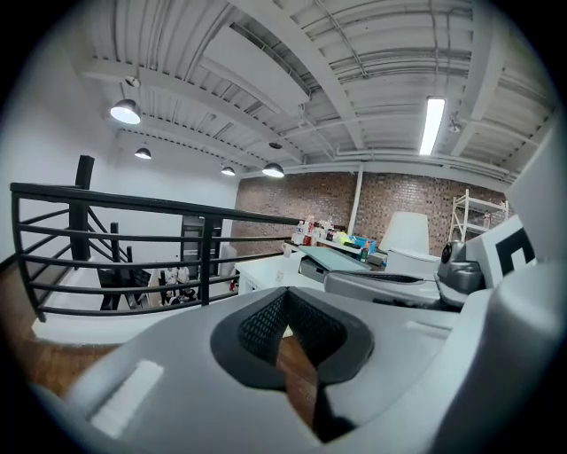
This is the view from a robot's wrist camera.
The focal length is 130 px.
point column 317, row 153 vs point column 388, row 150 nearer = Point column 388, row 150.
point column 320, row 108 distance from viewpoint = 1.9 m.
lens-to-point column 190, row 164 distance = 4.4 m.
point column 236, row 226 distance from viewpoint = 6.0 m.
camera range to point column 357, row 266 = 0.6 m.
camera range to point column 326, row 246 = 1.1 m.
